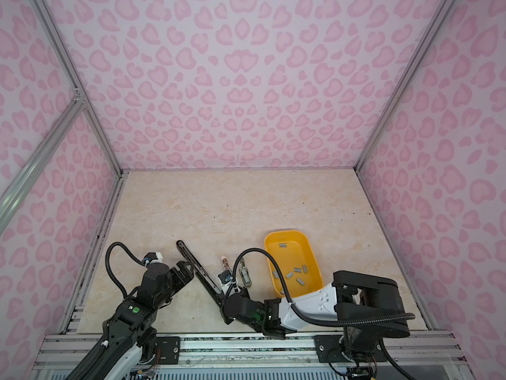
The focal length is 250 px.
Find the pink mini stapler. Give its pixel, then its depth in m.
(223, 259), 0.869 m
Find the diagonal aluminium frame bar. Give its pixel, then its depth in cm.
(31, 169), 69.2 cm
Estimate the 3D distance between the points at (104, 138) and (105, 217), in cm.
34.6
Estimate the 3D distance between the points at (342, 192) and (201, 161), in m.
0.67
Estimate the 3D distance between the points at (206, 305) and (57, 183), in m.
0.65
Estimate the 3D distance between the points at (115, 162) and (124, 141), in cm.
12.4
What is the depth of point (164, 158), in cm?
122.0
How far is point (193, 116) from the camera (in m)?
1.05
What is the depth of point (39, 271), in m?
0.77
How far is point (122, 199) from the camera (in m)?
1.14
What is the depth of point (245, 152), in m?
1.20
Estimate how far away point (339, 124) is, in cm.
108.6
